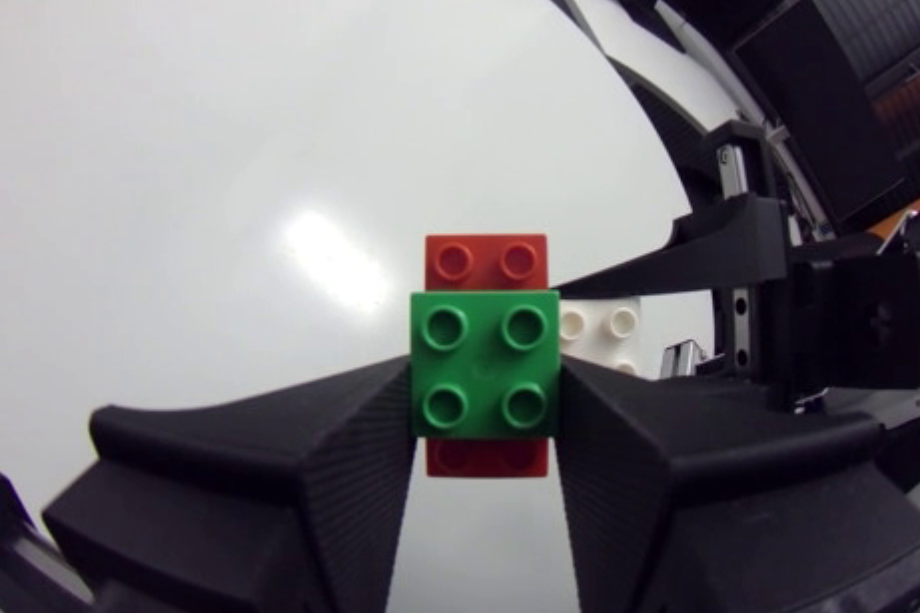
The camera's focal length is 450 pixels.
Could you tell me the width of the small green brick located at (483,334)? About 0.032 metres
